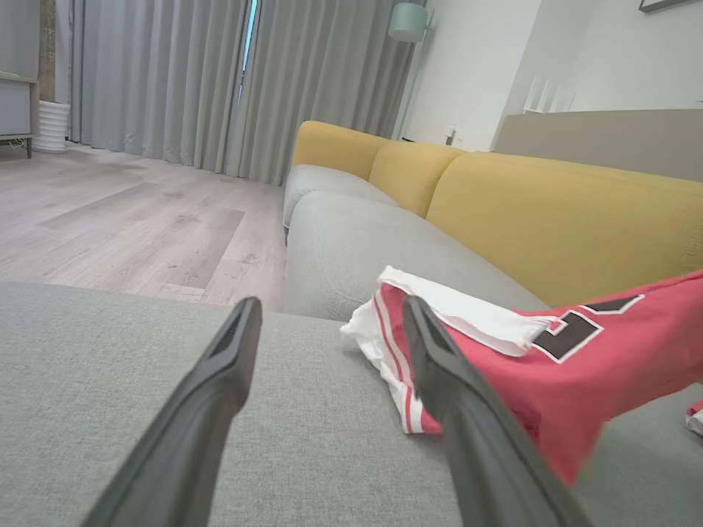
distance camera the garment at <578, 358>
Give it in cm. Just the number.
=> 24
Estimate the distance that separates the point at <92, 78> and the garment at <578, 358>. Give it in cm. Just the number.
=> 401
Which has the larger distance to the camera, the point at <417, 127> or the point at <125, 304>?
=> point at <417, 127>
